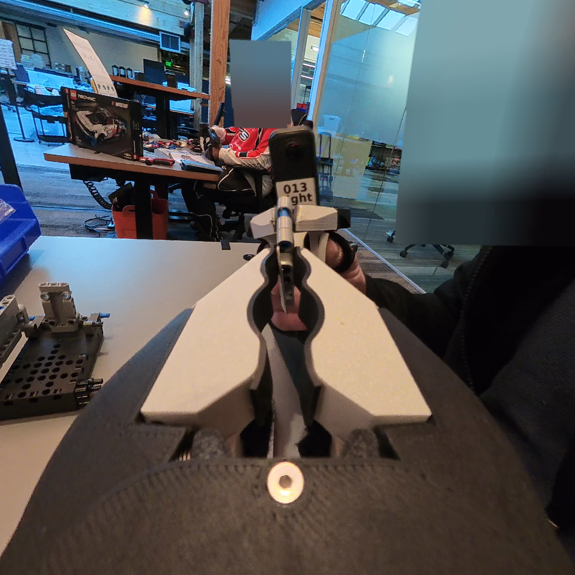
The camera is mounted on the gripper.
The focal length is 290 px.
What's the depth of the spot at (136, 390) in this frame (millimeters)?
69 mm.
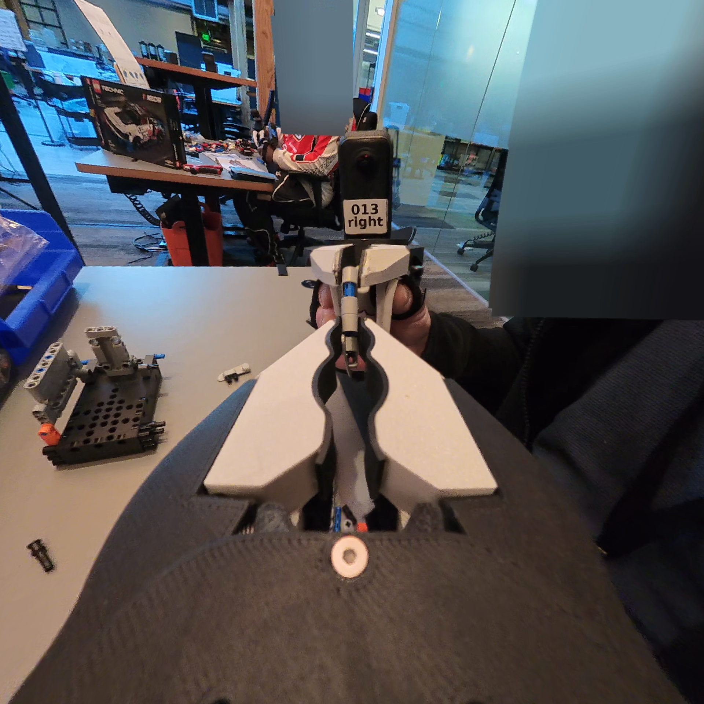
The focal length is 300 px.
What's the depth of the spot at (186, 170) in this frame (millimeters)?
1315 mm.
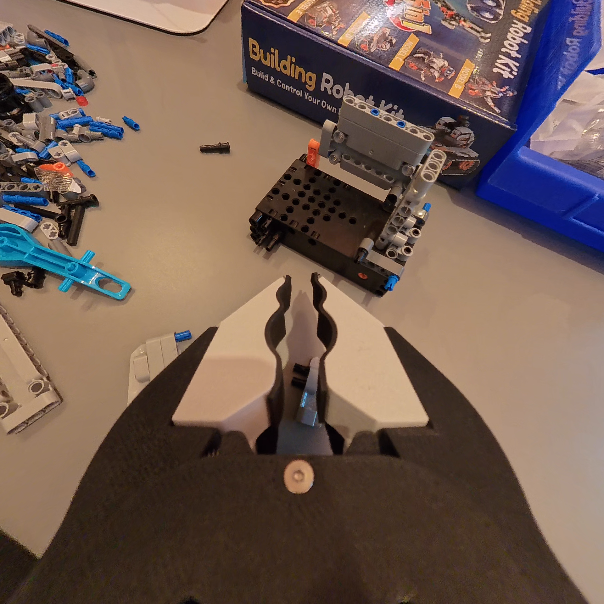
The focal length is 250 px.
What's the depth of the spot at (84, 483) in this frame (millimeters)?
52 mm.
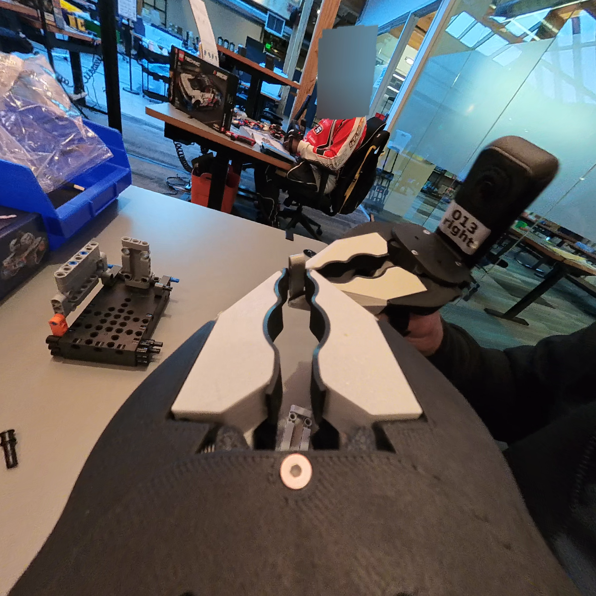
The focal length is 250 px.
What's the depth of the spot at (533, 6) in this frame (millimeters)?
2043 mm.
